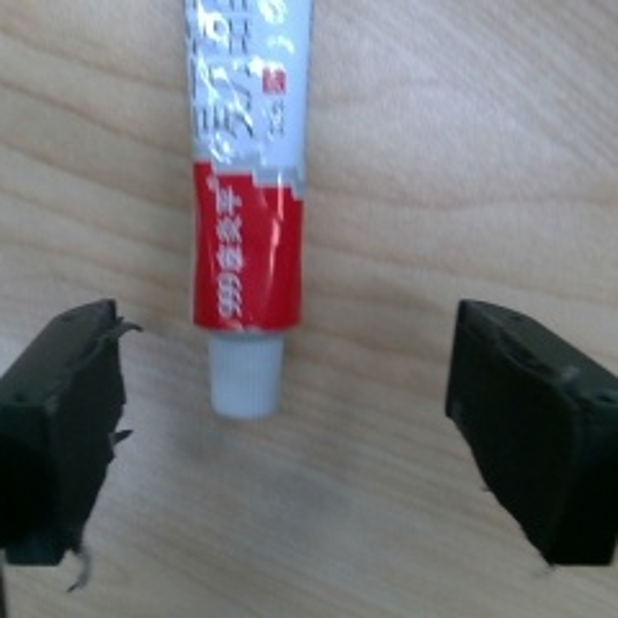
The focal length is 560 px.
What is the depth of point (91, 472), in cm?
7.9
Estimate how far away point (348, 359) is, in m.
0.125
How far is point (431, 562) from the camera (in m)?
0.141
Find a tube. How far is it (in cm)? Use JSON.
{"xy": [248, 34], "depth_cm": 9.1}
